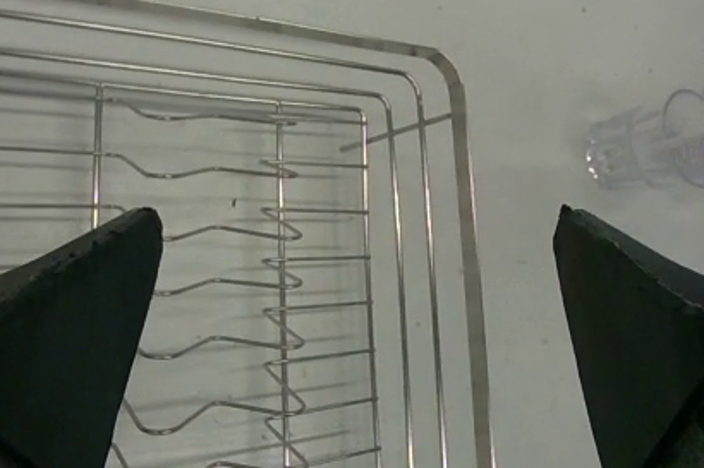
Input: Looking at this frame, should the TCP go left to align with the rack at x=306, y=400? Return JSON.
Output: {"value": true}
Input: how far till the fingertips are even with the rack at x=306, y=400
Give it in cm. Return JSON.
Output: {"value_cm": 8.3}
